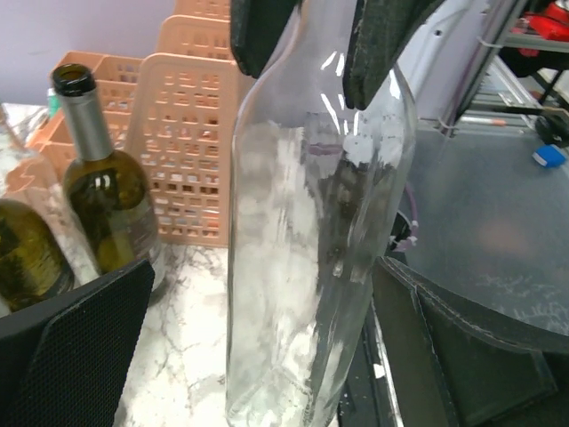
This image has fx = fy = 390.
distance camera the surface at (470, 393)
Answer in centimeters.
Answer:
7.7 cm
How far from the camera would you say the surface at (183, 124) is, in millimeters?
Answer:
386 mm
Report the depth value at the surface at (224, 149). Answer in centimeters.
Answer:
41.2 cm
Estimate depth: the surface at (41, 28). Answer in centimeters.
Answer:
64.5 cm
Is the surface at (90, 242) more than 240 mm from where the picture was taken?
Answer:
yep
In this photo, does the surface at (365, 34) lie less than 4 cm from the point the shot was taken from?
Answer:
nope
